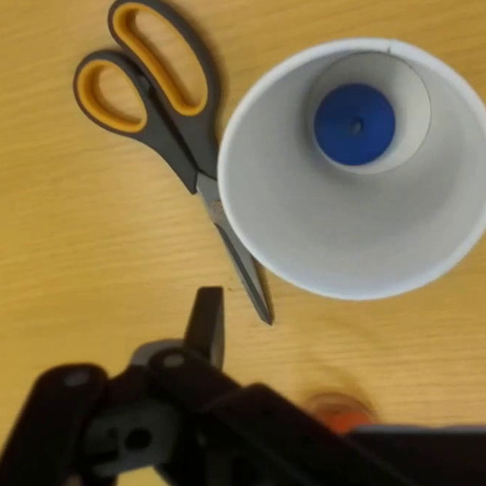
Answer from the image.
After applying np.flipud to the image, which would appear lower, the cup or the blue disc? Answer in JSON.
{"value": "the blue disc"}
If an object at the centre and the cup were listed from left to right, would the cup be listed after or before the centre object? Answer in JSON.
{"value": "after"}
